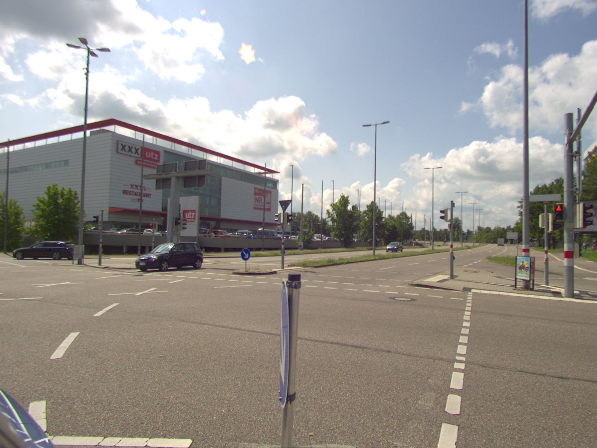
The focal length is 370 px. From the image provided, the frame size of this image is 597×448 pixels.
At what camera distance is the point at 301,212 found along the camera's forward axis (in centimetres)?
5573

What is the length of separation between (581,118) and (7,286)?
18087 millimetres

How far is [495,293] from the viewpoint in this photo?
12.5 m

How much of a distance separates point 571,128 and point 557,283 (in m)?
8.01

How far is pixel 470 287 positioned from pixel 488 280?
11.3ft

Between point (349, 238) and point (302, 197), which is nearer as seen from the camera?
point (302, 197)

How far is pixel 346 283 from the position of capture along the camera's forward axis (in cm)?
1466

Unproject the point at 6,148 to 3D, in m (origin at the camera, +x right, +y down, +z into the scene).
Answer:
(-30.16, -7.59, 39.22)

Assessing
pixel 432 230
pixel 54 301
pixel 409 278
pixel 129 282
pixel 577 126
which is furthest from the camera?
pixel 432 230

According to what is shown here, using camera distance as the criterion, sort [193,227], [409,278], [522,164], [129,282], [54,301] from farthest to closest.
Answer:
1. [193,227]
2. [409,278]
3. [522,164]
4. [129,282]
5. [54,301]

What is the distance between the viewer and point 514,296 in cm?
1176

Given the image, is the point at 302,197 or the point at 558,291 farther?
the point at 302,197

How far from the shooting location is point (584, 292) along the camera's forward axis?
13.6m

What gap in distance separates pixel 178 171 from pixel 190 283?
12.7m

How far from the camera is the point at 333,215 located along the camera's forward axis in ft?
237

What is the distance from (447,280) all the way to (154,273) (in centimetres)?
1360

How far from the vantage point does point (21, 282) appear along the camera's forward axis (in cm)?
1331

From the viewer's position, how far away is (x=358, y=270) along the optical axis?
21.2 meters

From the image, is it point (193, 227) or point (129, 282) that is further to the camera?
point (193, 227)

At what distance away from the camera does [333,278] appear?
53.2ft

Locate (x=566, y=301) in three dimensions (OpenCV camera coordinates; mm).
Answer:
(8044, 2268, 11009)

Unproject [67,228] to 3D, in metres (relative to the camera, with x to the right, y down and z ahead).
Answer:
(-26.31, 0.46, 43.12)

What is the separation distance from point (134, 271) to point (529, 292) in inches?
688
